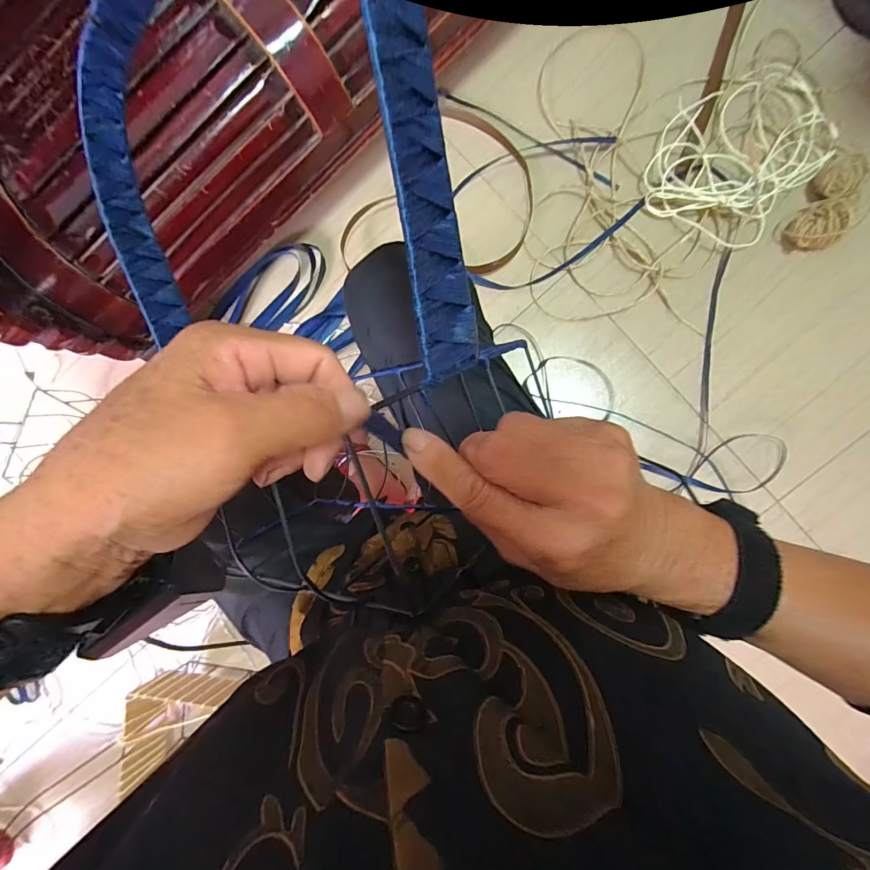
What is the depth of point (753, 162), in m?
0.757
